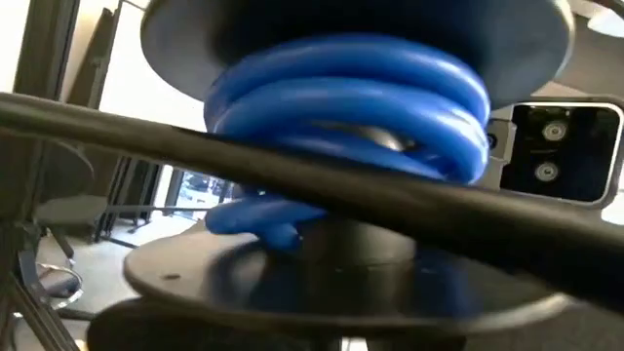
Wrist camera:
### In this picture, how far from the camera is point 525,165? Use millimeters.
144 mm

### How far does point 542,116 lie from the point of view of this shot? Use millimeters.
142 mm

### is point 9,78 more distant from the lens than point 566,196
yes

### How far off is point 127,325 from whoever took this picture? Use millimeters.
35 mm

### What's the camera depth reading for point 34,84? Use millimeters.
366 mm

